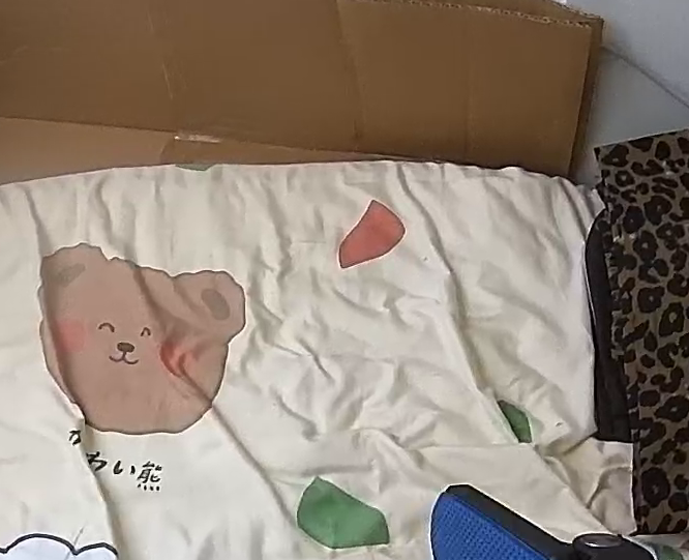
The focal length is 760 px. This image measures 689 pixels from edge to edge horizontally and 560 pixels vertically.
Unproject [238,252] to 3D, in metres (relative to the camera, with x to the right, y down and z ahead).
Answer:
(-0.104, -0.028, 0.757)

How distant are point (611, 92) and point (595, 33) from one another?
8.3 cm

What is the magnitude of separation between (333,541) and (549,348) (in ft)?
0.85

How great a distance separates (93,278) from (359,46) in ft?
1.13

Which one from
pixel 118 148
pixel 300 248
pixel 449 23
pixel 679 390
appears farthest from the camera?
pixel 118 148

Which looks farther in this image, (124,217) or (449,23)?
(124,217)

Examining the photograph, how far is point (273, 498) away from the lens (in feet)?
1.97

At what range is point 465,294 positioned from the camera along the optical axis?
28.33 inches

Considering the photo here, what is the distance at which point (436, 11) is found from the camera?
0.66 metres

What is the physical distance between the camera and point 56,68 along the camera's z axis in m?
0.85

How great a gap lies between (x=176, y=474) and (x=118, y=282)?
8.53 inches

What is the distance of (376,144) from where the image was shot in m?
0.82

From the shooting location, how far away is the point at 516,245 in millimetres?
736

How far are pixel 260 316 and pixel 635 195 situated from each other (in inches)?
14.38

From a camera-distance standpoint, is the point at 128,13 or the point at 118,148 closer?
the point at 128,13

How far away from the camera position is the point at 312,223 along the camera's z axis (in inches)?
30.72

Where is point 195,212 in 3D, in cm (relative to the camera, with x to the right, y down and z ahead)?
(-15.3, -7.0, 78.8)

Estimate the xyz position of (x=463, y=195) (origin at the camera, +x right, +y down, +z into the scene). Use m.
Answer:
(0.121, -0.085, 0.770)

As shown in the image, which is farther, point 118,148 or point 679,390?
point 118,148

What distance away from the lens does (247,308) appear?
2.349 feet

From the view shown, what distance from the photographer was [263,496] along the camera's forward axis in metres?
0.60

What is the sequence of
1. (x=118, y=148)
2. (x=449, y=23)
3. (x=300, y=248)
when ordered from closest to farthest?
(x=449, y=23) < (x=300, y=248) < (x=118, y=148)

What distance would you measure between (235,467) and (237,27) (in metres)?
0.43
